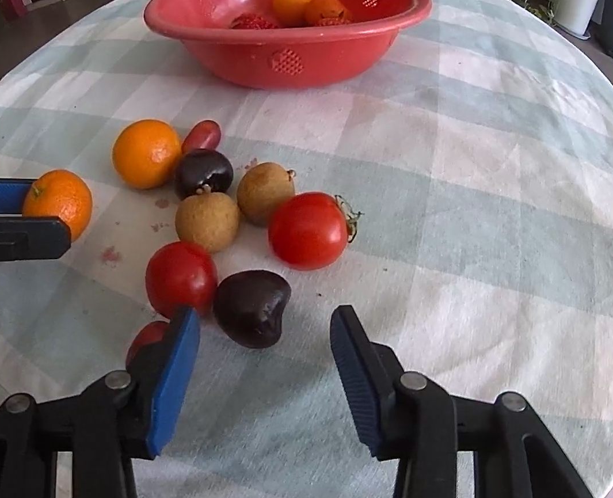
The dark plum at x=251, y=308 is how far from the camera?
12.3 cm.
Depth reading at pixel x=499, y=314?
13.7 cm.
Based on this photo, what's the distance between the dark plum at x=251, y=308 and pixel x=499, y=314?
10.6 cm.
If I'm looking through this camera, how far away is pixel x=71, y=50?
27.5 cm.
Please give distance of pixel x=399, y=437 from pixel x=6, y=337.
17.9 cm.
